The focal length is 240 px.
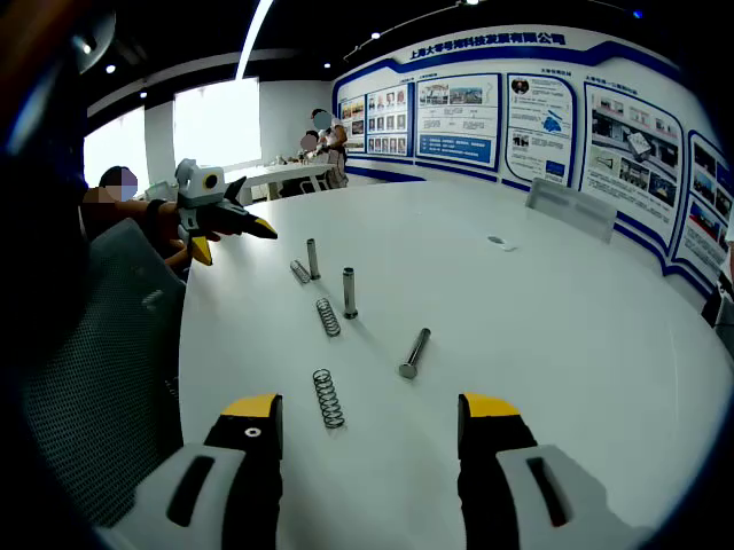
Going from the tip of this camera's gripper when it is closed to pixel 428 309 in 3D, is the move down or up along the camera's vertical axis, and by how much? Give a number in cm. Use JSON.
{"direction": "up", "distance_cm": 2.9}

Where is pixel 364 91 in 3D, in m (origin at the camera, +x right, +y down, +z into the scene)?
(-0.117, -3.040, 2.957)

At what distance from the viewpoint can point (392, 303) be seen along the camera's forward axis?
0.957 feet

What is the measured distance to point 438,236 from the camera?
485 mm

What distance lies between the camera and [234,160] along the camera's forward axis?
131.72 inches

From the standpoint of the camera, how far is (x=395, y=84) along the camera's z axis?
2422 millimetres

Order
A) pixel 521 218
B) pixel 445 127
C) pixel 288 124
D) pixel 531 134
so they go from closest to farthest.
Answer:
pixel 521 218 → pixel 531 134 → pixel 445 127 → pixel 288 124

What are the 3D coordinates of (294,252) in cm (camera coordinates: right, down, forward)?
(-13.9, -5.4, 41.7)

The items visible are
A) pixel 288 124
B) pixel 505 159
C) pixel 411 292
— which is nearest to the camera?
pixel 411 292

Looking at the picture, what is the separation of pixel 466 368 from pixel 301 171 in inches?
89.70

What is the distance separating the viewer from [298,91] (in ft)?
10.78

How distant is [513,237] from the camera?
50.9 cm

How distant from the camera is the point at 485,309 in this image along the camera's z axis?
27.8 cm

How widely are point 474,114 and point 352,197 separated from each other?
1994 mm

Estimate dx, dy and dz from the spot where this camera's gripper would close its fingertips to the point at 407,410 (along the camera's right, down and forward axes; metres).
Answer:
(0.025, 0.040, 0.045)

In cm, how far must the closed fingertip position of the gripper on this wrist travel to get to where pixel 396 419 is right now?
6.0

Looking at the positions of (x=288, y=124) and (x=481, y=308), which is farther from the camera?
(x=288, y=124)

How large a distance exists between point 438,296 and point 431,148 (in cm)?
271.2

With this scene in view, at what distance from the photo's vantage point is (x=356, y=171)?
387.7 centimetres

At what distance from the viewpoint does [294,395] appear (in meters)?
0.18

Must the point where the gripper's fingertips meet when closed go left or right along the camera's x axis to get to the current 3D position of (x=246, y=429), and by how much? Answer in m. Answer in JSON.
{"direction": "left", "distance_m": 0.050}

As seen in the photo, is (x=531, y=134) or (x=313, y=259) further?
(x=531, y=134)

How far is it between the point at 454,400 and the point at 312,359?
0.439ft

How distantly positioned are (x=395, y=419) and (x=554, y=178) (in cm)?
215.5

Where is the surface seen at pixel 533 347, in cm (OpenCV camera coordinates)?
(18.0, 7.3, 21.8)

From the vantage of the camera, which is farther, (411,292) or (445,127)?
(445,127)

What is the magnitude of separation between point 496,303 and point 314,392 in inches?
9.66
